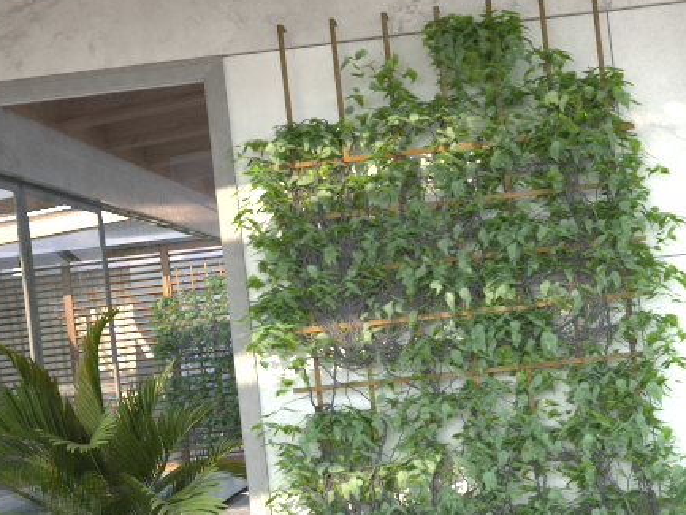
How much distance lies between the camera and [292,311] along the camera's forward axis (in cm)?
531

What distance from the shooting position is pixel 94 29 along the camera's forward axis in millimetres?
5614

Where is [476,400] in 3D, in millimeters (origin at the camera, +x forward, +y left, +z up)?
(5184, -495, -530)

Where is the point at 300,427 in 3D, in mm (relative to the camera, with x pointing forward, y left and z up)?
(5311, 161, -642)

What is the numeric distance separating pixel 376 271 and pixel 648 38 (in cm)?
139

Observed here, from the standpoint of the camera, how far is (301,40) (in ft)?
18.1

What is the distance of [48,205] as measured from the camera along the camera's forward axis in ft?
18.6

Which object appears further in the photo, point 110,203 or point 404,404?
point 110,203

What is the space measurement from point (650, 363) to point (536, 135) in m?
0.96

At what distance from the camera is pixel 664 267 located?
17.1 feet

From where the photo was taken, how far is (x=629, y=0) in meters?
5.39

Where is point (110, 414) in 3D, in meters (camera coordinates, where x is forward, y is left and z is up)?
(5.59, 0.92, -0.62)

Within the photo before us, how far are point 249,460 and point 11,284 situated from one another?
1.18 m

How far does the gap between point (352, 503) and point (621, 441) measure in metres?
1.04

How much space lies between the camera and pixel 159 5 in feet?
18.3

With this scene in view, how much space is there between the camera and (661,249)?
17.3 ft

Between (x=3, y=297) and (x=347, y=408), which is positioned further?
(x=3, y=297)

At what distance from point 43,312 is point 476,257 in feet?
5.69

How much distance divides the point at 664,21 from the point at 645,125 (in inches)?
16.2

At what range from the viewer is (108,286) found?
5619mm

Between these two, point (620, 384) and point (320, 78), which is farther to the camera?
point (320, 78)
